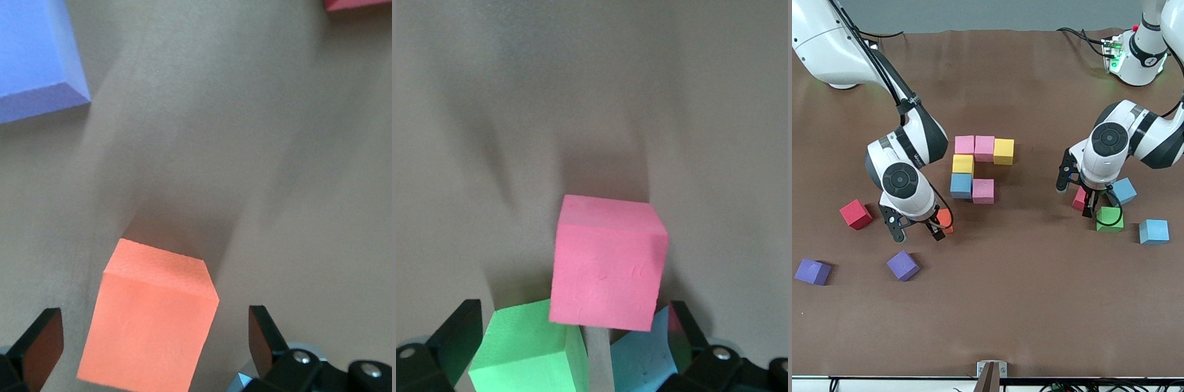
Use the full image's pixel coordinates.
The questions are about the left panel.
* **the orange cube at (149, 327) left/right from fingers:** Left by 0.003 metres
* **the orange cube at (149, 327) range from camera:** 0.163 metres
